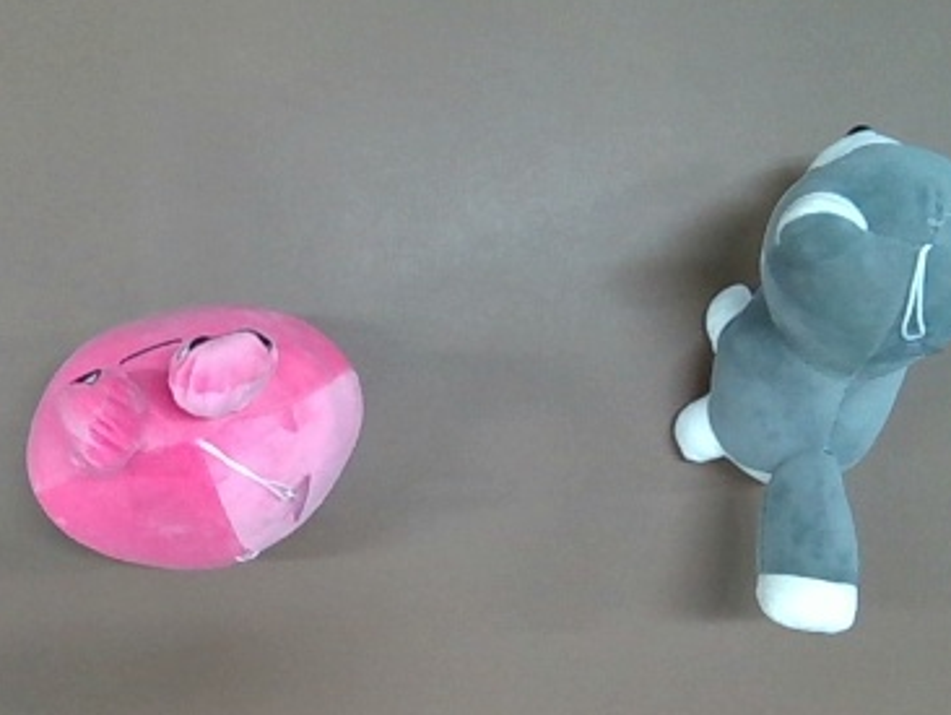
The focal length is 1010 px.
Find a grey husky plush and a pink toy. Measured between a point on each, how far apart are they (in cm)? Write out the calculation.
Grey husky plush: pixel (892, 250), depth ≈ 48.3 cm
Pink toy: pixel (196, 432), depth ≈ 49.8 cm
Offset across the image ≈ 35.0 cm
Depth offset = 49.8 − 48.3 = 1.5 cm
Total distance = √(offset across the image² + depth offset²) = √(35.0² + 1.5²) = 35.0 cm
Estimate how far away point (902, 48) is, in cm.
60.9
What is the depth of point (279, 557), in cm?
66.1
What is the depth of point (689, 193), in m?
0.62
